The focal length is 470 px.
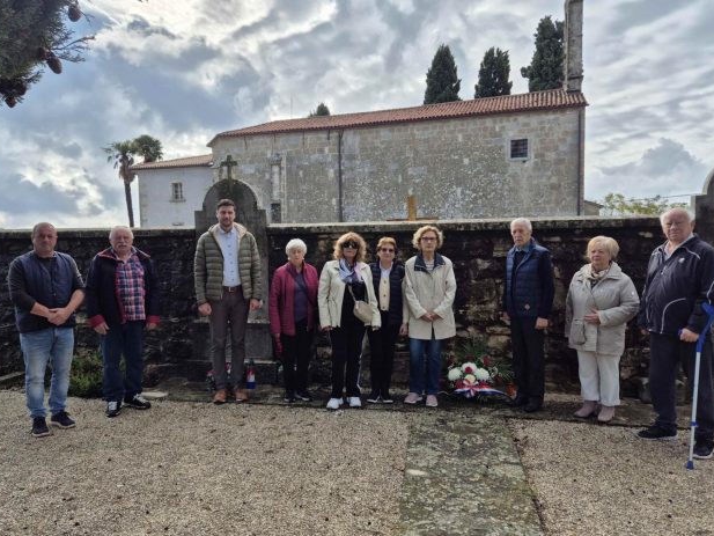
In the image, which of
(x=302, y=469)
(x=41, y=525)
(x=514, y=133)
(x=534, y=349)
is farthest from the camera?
(x=514, y=133)

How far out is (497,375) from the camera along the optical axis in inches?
196

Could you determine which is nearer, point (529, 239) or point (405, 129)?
point (529, 239)

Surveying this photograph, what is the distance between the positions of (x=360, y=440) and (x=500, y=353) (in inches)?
88.4

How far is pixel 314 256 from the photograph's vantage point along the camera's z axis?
569 centimetres

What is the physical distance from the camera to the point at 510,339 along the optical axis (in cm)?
536

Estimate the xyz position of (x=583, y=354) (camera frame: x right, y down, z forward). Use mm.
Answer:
(2090, 799, 4388)

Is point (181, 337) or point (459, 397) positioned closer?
point (459, 397)

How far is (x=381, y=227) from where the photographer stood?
5.53 m

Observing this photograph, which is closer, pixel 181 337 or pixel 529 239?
pixel 529 239

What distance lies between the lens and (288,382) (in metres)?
4.86

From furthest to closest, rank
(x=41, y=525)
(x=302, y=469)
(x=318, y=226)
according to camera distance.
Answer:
(x=318, y=226)
(x=302, y=469)
(x=41, y=525)

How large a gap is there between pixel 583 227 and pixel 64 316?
17.1ft

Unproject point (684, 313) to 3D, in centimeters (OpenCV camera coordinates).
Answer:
(251, 34, 366)

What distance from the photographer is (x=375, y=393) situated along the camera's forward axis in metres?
4.84

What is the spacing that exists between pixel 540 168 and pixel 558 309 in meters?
16.7

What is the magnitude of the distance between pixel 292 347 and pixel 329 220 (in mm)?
18502

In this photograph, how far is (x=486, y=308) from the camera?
538 centimetres

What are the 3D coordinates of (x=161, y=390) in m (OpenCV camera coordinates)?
(-2.23, 1.40, 5.34)

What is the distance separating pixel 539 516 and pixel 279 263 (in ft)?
12.7

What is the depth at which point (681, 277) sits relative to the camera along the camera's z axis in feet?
12.0

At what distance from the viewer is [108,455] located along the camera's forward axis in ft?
11.8

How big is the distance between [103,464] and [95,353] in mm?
2973
